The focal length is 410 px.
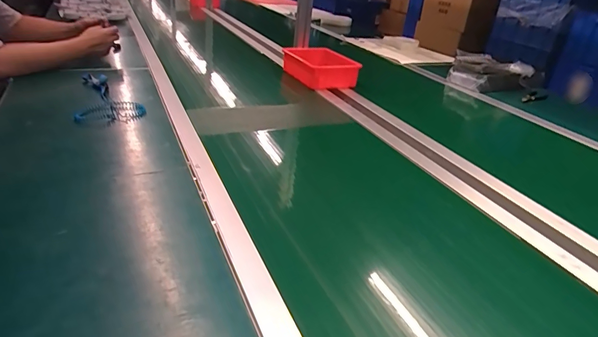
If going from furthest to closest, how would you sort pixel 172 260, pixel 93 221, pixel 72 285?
pixel 93 221
pixel 172 260
pixel 72 285

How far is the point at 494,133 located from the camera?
57.14 inches

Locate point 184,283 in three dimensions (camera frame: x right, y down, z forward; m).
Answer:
(-0.135, 0.135, 0.480)

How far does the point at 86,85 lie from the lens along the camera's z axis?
1058mm

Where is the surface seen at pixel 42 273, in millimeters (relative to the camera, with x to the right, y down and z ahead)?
(-302, 124, 477)

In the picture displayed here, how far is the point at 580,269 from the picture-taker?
578 millimetres

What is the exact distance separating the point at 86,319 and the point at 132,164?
0.342m

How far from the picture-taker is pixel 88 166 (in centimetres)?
70.3

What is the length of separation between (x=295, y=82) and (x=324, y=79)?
0.346 ft

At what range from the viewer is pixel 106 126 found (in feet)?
2.814

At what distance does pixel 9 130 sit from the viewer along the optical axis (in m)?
0.821

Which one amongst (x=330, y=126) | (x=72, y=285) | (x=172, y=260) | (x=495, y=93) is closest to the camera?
(x=72, y=285)

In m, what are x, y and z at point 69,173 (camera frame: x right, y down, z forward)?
(-0.388, 0.009, 0.686)

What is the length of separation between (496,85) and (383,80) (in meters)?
0.483

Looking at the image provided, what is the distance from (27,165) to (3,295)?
0.349 meters

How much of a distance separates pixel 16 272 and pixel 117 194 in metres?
0.184

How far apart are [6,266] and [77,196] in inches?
6.43

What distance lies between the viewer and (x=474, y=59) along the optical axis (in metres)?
1.385

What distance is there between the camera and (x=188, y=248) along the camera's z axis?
1.730 feet

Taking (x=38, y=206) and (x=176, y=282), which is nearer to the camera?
(x=176, y=282)

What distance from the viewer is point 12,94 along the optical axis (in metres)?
1.050

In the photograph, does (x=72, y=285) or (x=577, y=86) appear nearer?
(x=72, y=285)

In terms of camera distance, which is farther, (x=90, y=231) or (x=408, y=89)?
(x=408, y=89)
